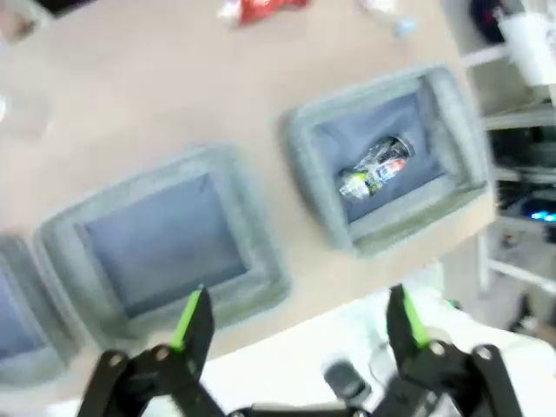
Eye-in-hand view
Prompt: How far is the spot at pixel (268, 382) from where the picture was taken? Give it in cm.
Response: 65.5 centimetres.

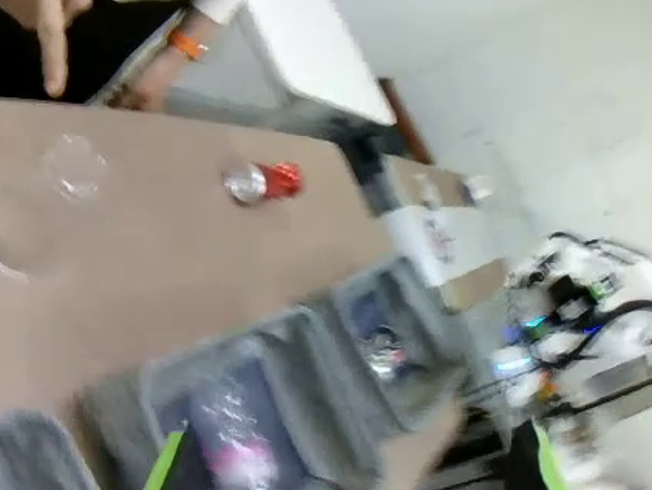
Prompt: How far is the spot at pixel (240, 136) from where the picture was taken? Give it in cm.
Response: 81.7 centimetres.

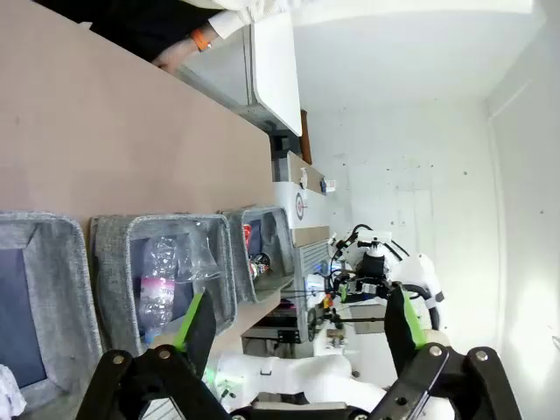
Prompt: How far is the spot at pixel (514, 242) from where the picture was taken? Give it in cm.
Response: 261.6 centimetres.

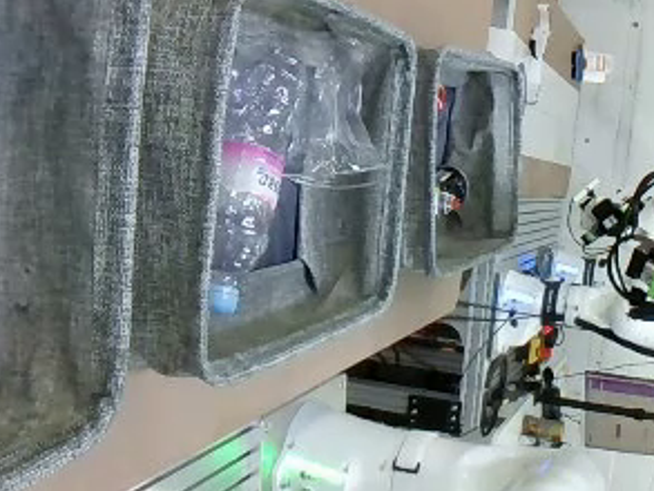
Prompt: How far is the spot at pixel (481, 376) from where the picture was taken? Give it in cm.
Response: 203.4 centimetres.

